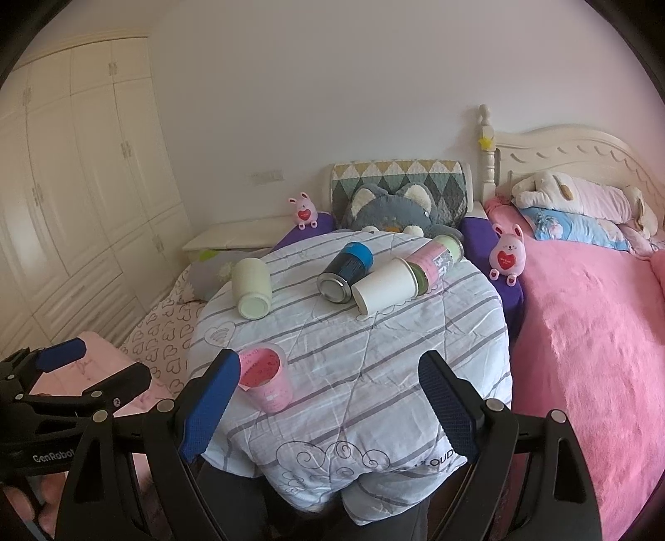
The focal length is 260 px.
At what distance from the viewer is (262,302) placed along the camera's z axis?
42.3 centimetres

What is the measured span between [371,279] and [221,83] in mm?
1717

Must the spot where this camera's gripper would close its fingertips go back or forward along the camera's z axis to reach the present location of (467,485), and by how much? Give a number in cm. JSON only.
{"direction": "back", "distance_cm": 8.7}

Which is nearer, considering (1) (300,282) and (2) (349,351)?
(2) (349,351)

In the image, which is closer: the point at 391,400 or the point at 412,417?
the point at 412,417

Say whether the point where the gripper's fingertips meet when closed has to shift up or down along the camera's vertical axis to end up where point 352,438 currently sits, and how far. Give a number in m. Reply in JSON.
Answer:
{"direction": "down", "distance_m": 0.126}

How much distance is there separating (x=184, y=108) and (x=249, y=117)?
0.64m

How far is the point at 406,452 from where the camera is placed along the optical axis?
216 millimetres

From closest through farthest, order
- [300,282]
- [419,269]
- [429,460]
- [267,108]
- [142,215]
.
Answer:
[429,460] < [419,269] < [300,282] < [267,108] < [142,215]

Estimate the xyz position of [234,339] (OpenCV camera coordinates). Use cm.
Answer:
(-15.6, 9.0, 40.1)

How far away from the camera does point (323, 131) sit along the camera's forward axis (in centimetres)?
123.9

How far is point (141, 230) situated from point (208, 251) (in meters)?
0.73

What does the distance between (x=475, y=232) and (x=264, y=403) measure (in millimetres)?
925

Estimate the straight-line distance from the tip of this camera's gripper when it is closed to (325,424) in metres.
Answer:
0.17

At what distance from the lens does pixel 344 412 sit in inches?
10.52

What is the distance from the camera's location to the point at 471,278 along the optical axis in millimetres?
423

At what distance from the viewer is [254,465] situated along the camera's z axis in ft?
1.25

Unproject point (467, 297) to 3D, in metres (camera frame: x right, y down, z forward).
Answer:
(0.231, 0.021, 0.384)

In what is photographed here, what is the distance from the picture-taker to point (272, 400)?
26.2 centimetres

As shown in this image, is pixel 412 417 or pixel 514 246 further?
pixel 514 246

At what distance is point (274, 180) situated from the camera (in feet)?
5.01

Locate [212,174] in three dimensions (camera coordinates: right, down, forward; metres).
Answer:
(-0.863, -0.817, 1.641)

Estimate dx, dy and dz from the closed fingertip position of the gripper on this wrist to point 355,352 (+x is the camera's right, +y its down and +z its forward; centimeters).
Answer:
(3.6, 5.5, 21.1)

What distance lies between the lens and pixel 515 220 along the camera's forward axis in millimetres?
886

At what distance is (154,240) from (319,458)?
2062 millimetres

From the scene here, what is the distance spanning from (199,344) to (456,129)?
136.0 centimetres

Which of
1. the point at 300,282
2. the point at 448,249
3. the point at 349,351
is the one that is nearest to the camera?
the point at 349,351
